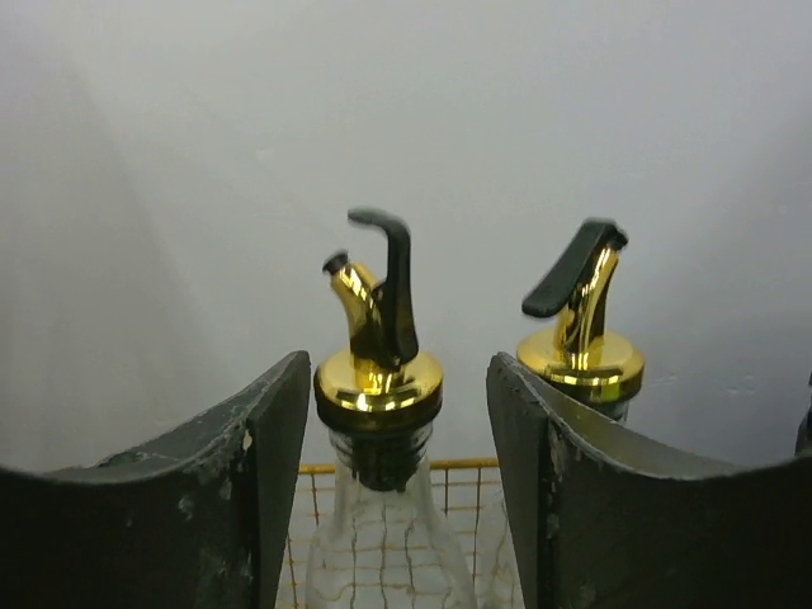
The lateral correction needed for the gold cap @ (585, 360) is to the right.
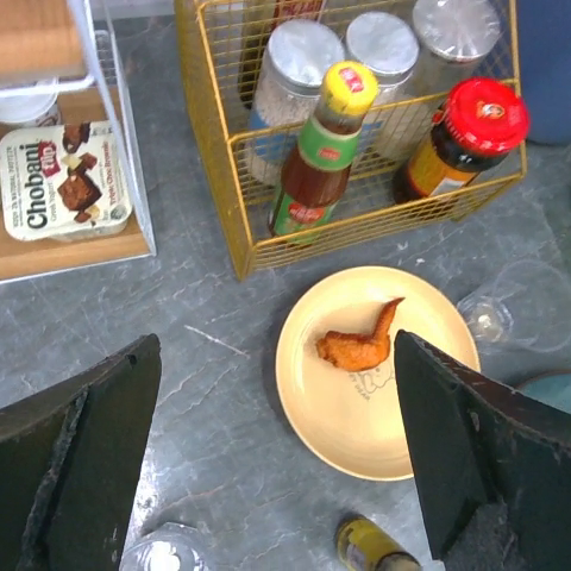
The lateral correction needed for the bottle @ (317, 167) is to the right.
